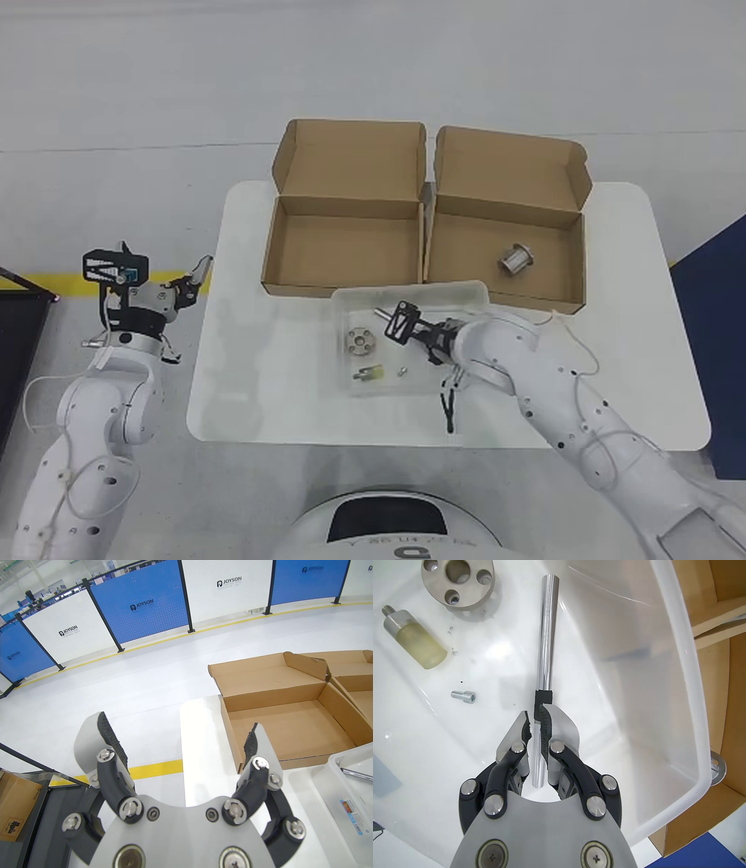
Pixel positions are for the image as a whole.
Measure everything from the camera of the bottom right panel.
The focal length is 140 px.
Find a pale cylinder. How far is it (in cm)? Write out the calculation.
Position in the image: (416, 640)
Edges: (401, 646), (421, 625)
Size in pixels = √((421 - 401)² + (646 - 625)²) = 29 px
Actual size ≈ 2.5 cm
Depth = focal length × actual size / size in pixels = 140 × 2.5 / 29 = 12.1 cm
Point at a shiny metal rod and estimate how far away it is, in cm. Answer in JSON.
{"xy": [548, 633], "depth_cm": 14.0}
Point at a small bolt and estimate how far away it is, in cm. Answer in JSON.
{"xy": [464, 696], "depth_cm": 14.5}
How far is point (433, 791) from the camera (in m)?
0.169
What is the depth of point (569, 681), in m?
0.165
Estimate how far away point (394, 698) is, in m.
0.136
